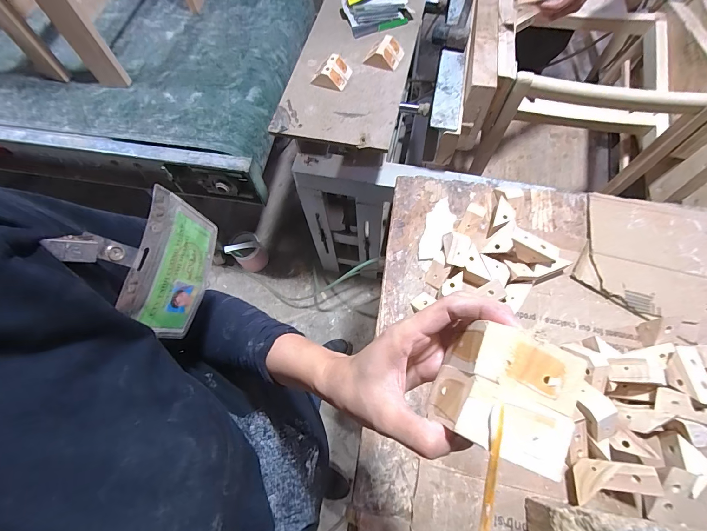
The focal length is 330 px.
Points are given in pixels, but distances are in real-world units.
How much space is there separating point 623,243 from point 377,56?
0.66m

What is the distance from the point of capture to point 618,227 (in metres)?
0.65

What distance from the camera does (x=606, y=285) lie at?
23.42 inches

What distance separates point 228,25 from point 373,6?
1.705ft

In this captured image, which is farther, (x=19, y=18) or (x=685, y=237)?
(x=19, y=18)

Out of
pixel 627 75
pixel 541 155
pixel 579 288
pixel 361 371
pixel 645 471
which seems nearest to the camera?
pixel 361 371

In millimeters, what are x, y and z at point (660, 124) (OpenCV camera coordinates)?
(770, -354, 820)

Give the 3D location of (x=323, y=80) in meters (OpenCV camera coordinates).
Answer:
(-0.071, -0.430, 0.759)

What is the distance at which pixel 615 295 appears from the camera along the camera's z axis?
58.9 cm

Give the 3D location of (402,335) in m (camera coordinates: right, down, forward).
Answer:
(0.034, 0.050, 0.232)

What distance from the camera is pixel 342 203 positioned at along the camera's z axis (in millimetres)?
1219

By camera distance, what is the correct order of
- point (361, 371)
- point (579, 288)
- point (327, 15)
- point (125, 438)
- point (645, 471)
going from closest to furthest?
point (125, 438) < point (361, 371) < point (645, 471) < point (579, 288) < point (327, 15)

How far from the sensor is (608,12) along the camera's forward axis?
0.95 m

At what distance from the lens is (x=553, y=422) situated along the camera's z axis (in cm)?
18.9

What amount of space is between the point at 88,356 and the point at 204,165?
81.5 cm

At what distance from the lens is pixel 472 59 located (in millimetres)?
772

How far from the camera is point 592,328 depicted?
1.906 feet

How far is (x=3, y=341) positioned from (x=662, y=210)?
0.94 meters

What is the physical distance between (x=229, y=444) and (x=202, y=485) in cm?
3.2

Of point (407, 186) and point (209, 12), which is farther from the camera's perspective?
point (209, 12)

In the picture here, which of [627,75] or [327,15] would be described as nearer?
[327,15]

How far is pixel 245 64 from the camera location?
1005 millimetres

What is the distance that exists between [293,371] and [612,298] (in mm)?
606
